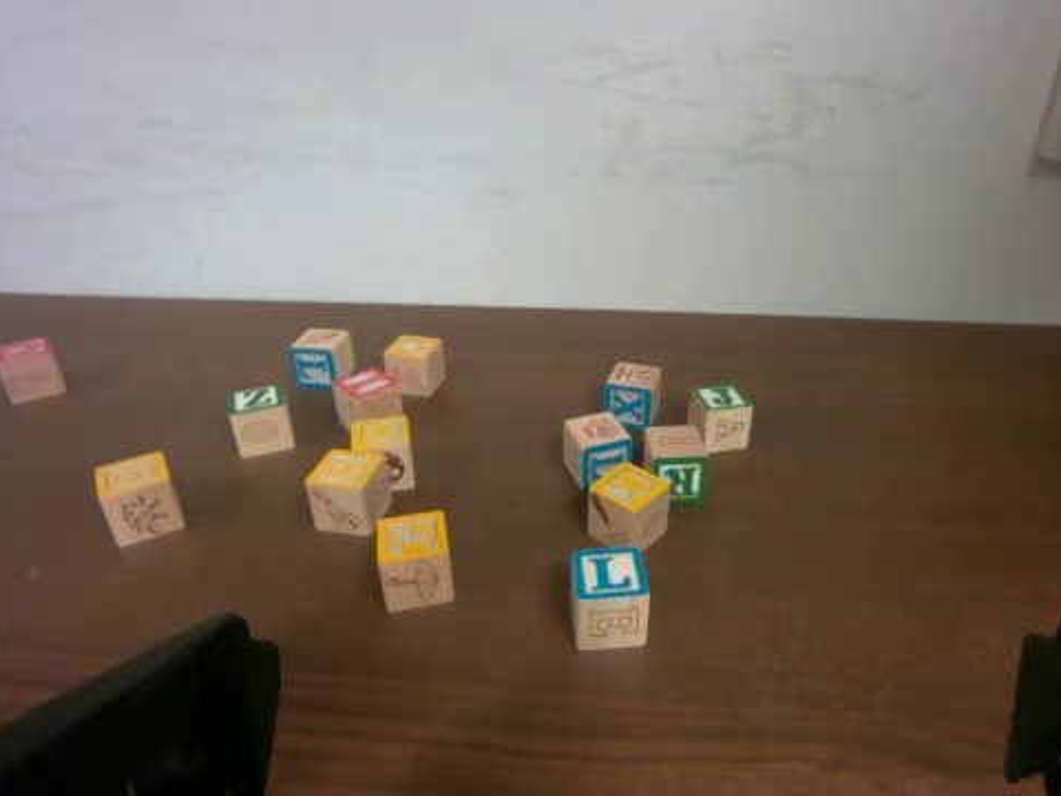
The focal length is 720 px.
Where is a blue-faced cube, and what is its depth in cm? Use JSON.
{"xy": [631, 385], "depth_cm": 46.3}
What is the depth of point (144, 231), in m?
0.612
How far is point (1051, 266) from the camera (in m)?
0.615
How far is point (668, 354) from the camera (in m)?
0.570
